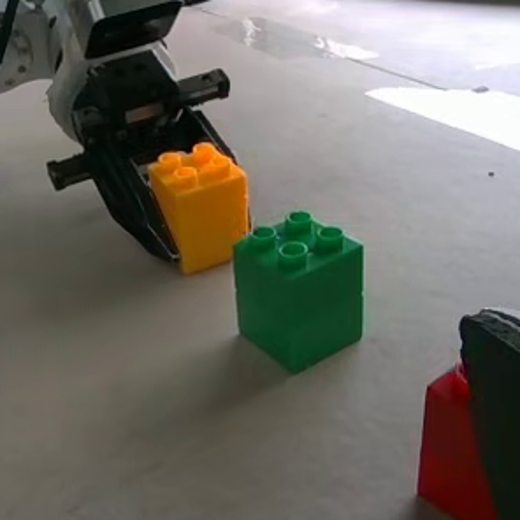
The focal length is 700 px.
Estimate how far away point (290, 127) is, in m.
0.40
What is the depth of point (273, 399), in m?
0.22
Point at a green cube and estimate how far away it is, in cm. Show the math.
Position in the image: (301, 269)
Opposite edges: (238, 291), (362, 291)
Size in pixels = 362 - 238 = 124 px
True size ≈ 4.0 cm
Depth = focal length · true size / size in pixels = 700 · 4.0 / 124 = 22.6 cm
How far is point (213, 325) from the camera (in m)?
0.25
